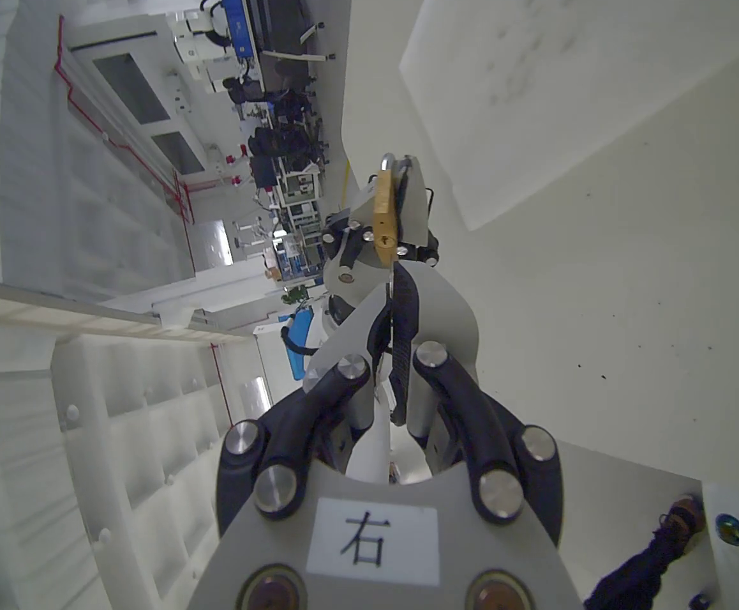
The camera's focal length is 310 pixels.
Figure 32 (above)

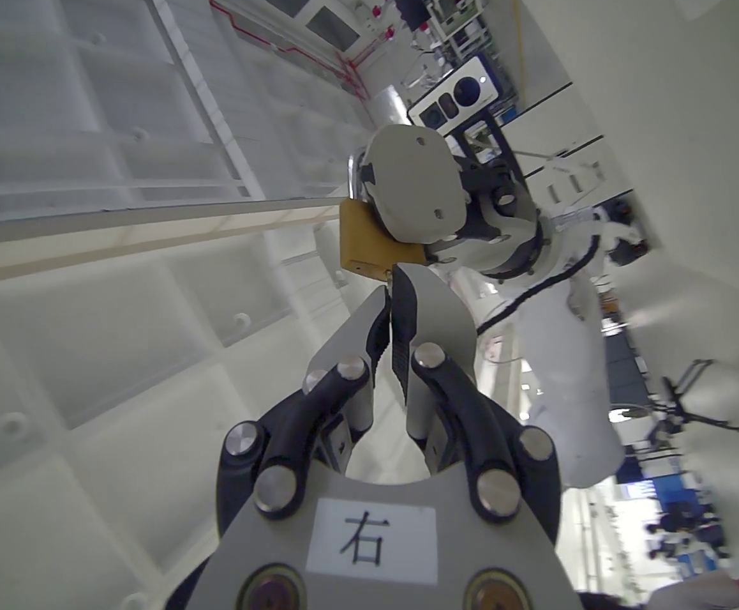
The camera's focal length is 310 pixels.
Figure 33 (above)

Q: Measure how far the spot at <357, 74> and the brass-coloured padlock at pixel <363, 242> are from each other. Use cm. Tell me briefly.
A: Around 772.0 cm.
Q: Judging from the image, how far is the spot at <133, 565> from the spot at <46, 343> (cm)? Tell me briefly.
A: It comes to 161.3 cm.
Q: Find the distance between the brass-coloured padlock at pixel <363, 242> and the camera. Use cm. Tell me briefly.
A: Roughly 15.5 cm.
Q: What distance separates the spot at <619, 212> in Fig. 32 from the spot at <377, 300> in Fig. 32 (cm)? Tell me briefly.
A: About 15.4 cm apart.
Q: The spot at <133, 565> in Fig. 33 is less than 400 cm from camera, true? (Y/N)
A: Y
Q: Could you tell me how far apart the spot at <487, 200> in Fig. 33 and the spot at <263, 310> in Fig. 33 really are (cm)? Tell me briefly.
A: That's roughly 346.2 cm.
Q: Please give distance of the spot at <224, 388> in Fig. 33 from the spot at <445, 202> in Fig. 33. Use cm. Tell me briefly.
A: Roughly 312.2 cm in a straight line.
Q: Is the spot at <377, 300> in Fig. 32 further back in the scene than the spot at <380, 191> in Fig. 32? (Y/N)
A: N
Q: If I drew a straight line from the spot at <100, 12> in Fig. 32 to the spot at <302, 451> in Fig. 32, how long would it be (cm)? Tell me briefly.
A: approx 579.0 cm
